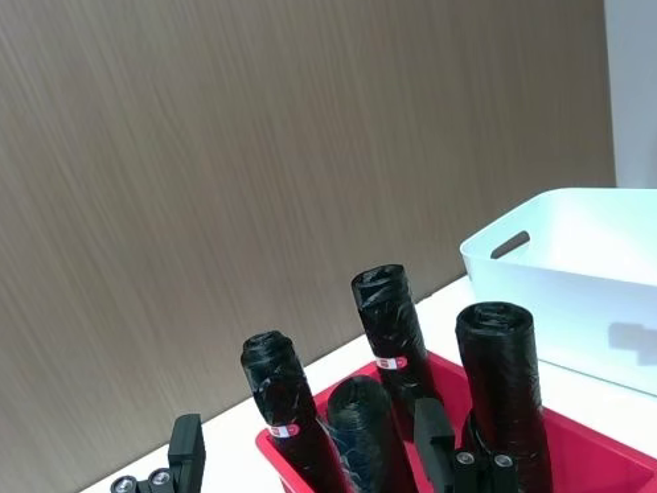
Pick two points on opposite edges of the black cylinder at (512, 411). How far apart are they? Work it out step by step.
Actual size ≈ 4.6 cm
Endpoints: (471, 416), (541, 408)
Size in the image = sqrt((541 - 471)^2 + (416 - 408)^2) = 70 px
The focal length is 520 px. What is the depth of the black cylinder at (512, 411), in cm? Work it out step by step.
Distance = focal length * actual size / size in the image = 520 * 4.6 / 70 = 34.2 cm
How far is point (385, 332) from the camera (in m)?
0.43
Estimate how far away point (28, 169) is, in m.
0.48
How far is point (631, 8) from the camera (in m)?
0.74
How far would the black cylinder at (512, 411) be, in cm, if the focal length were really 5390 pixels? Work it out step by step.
Distance = focal length * actual size / size in the image = 5390 * 4.6 / 70 = 354.2 cm
